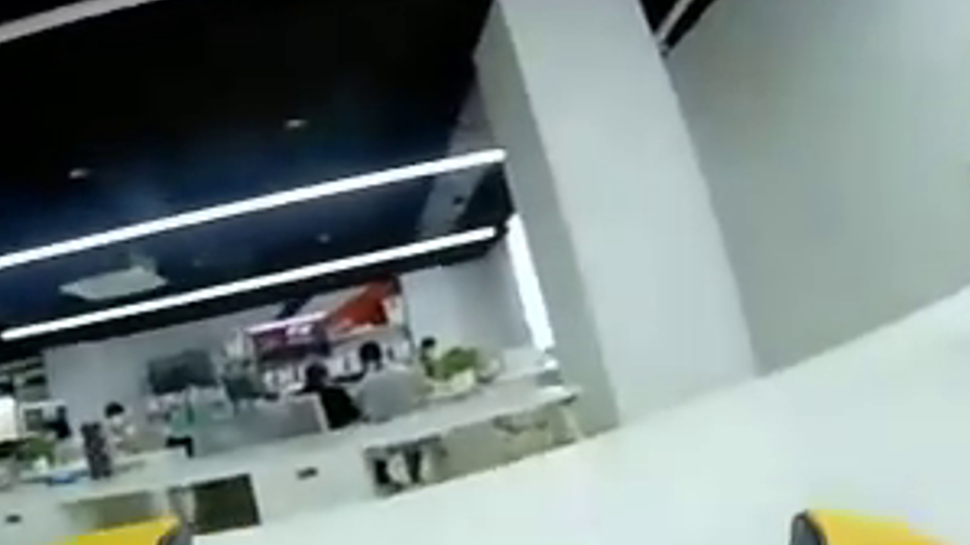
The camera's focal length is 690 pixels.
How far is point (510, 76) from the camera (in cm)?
348.8
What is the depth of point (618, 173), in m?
3.228
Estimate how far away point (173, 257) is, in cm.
491.8
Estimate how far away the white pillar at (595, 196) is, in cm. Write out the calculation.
True span ≈ 91.0 cm
Edge pixels: (524, 218), (699, 166)
Span in pixels = √((699 - 524)² + (218 - 166)²) = 183 px
Distance from the camera = focal length × true span / span in pixels = 690 × 91.0 / 183 = 343.1 cm
